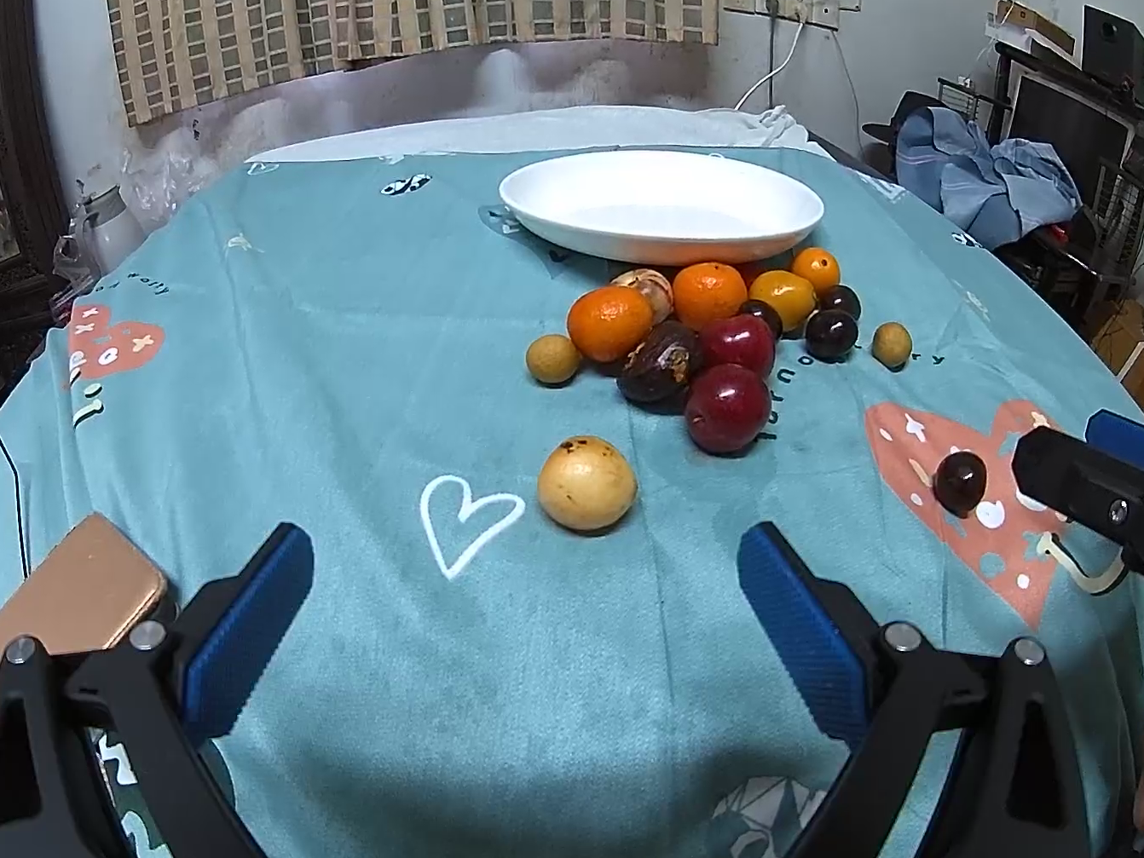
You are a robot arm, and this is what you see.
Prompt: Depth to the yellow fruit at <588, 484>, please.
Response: About 18.5 centimeters

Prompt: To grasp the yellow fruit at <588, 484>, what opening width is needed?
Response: About 3.6 centimeters

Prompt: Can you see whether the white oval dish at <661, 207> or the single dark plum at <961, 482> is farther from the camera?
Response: The white oval dish

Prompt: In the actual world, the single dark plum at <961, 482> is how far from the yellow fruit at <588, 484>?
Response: About 17.6 centimeters

